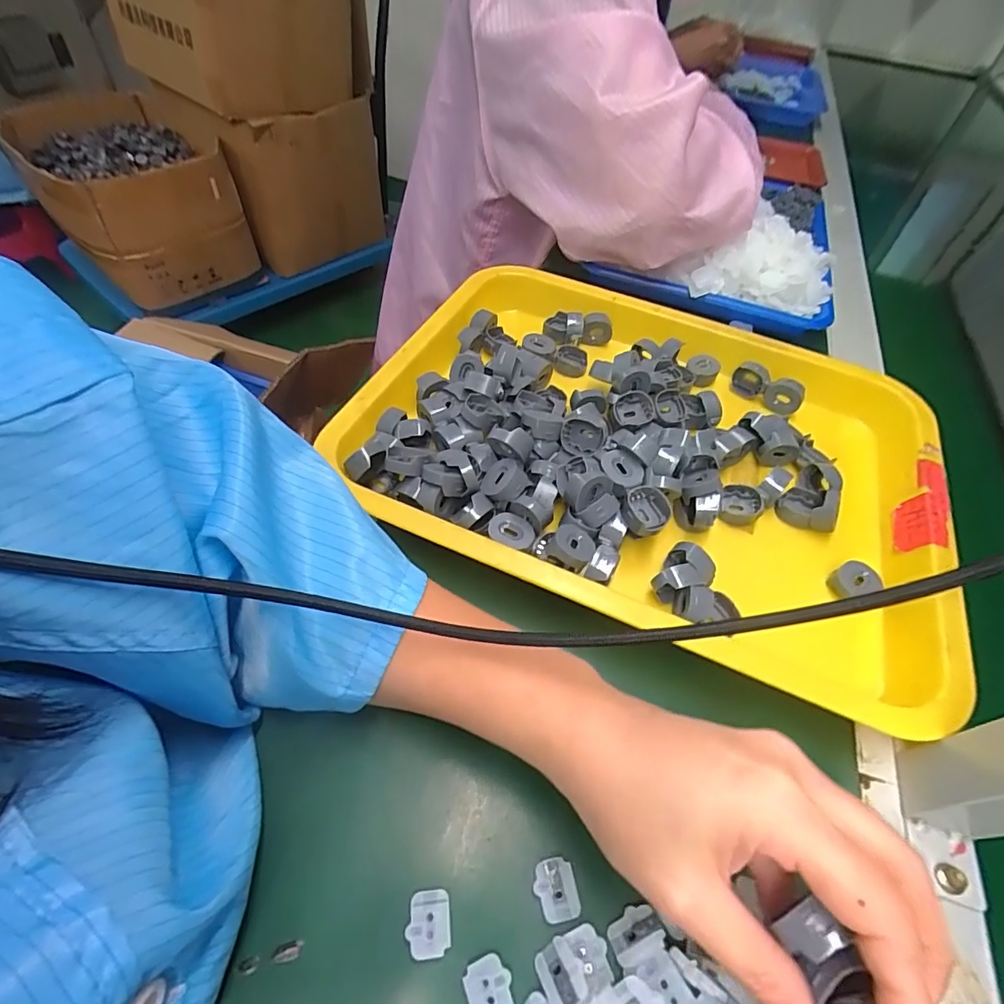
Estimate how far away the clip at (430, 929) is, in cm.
21.1
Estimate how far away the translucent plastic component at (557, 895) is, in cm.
21.8
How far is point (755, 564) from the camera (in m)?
0.339
